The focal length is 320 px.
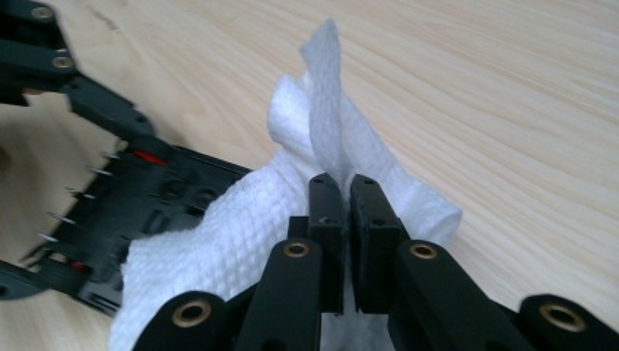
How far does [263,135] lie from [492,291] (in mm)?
134

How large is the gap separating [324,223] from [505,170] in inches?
4.98

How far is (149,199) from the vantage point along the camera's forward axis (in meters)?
0.128

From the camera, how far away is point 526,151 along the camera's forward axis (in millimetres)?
163

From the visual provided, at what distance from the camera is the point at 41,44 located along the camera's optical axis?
136mm

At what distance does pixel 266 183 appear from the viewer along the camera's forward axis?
9.9 cm

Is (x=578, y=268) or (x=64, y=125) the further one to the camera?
(x=64, y=125)

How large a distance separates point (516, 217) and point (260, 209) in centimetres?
12.1

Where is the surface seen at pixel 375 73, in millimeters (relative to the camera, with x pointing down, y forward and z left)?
(-65, 203, -43)

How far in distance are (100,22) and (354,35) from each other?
214 millimetres

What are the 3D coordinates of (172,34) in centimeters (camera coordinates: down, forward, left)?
(-11.0, 24.7, 10.6)

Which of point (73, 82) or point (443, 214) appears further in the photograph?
point (73, 82)

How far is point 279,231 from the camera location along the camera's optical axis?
9.2 cm

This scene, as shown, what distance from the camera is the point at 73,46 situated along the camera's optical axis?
249 millimetres

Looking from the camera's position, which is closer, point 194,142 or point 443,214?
point 443,214

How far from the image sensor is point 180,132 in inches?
7.44

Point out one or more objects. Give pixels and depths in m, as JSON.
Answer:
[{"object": "white wipe", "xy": [262, 215], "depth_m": 0.093}]

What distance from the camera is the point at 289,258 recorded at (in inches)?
2.57
